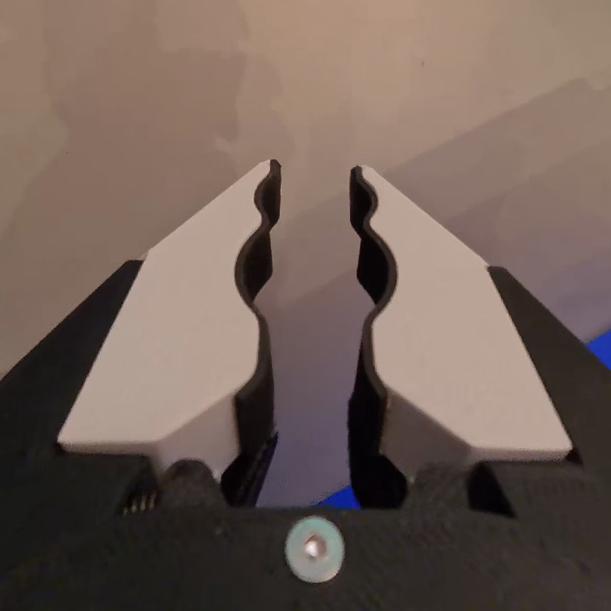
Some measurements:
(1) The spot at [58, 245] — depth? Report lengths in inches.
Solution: 8.8 inches
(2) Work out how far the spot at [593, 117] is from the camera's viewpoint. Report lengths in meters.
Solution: 0.238 meters
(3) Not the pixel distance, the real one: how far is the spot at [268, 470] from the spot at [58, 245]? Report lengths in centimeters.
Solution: 14.2 centimeters
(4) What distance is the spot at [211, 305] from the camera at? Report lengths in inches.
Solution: 3.4 inches
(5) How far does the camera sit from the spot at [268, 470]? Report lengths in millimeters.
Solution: 243 millimeters
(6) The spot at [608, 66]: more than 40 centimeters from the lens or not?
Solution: no
